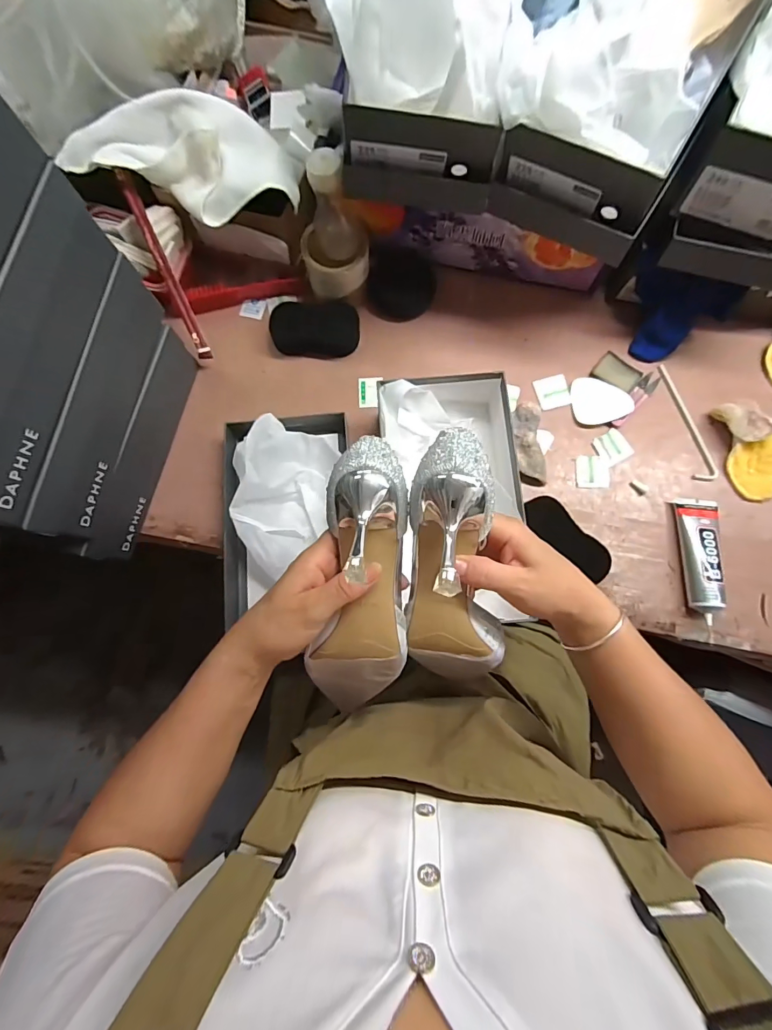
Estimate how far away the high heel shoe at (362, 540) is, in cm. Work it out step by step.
Opposite edges: (360, 437), (353, 710)
Physical span across the line of sight ≈ 20.0 cm
Span in the image = √((360 - 353)² + (710 - 437)²) = 273 px
Focal length ≈ 430 px
Distance = focal length × physical span / span in the image = 430 × 20.0 / 273 = 31.5 cm
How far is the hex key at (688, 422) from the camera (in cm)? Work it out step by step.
Opposite edges: (657, 367), (712, 481)
Physical span across the line of sight ≈ 17.5 cm
Span in the image = √((712 - 657)² + (481 - 367)²) = 127 px
Distance = focal length × physical span / span in the image = 430 × 17.5 / 127 = 59.3 cm
